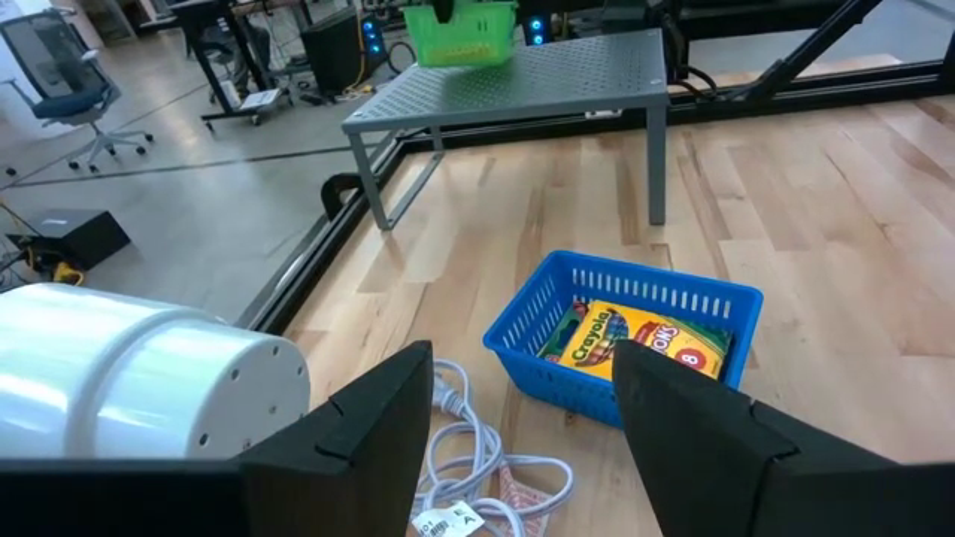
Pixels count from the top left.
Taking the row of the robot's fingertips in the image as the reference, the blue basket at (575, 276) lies above it.
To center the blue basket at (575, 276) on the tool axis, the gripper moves 63 mm to the right and 78 mm down.
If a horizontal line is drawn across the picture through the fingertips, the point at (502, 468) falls below it.
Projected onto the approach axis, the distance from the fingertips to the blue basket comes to 263 mm.
